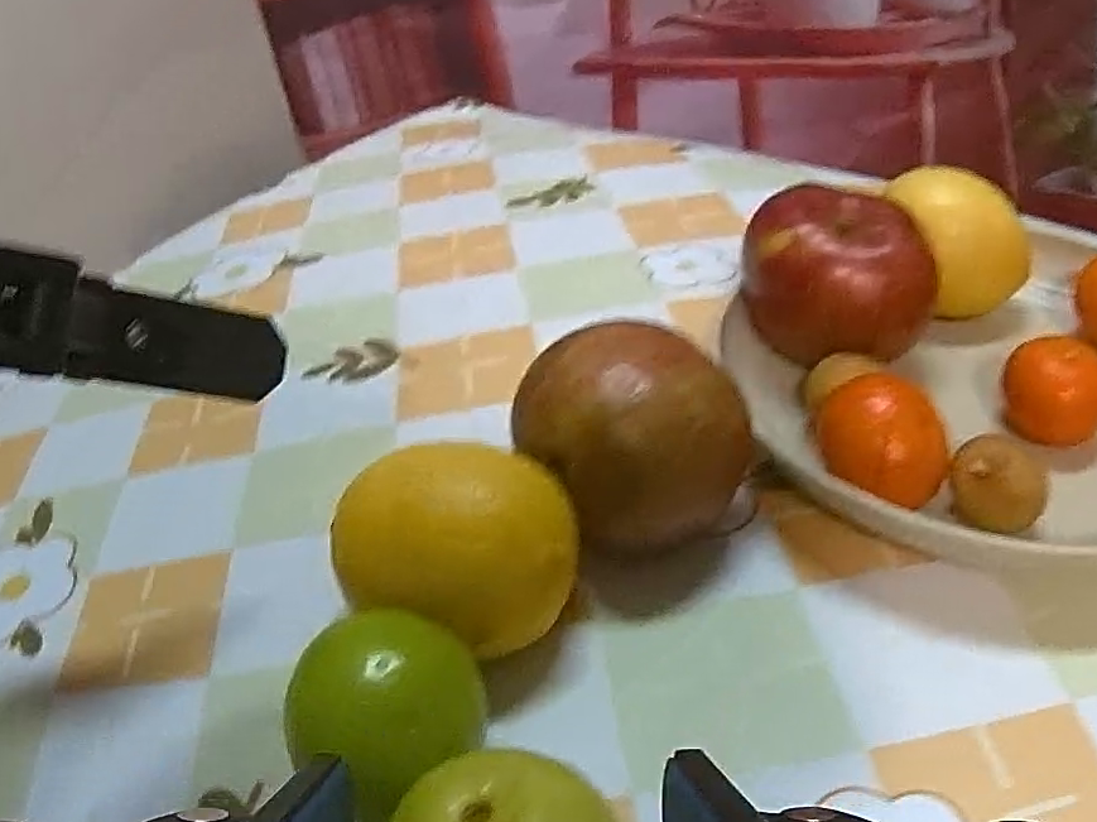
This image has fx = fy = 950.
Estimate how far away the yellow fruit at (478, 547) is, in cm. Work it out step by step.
Actual span ≈ 6.0 cm
Endpoints: (343, 493), (572, 585)
Apparent span = √((572 - 343)² + (585 - 493)²) = 247 px
Depth = focal length × actual span / apparent span = 950 × 6.0 / 247 = 23.1 cm
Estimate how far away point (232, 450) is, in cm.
34.2
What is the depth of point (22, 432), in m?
0.392
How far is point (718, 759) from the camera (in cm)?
20.9
